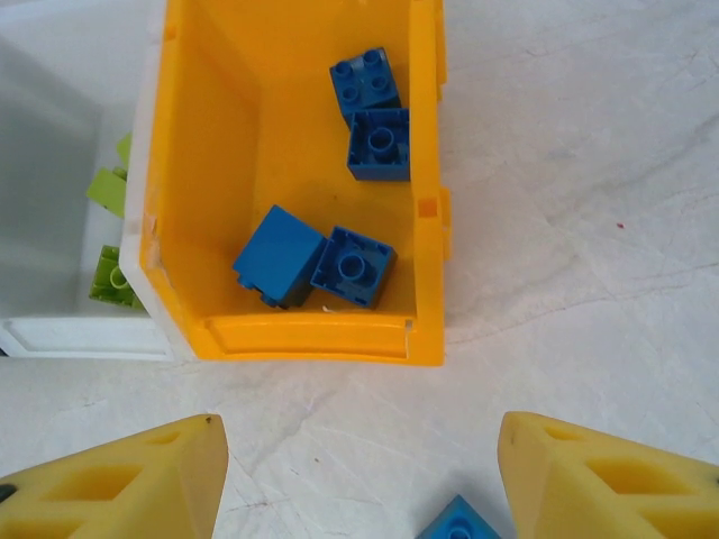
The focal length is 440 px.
Rotate this picture by 180°. Which side is the blue lego near (275, 264) on relative to the lime green square lego near (108, 188), right or left? Answer in JSON. Answer: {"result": "left"}
For someone opposite the camera, to bring the blue brick near (355, 263) closer to the lime green square lego near (108, 188), should I say move it to your right or left? Answer in JSON. Answer: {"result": "right"}
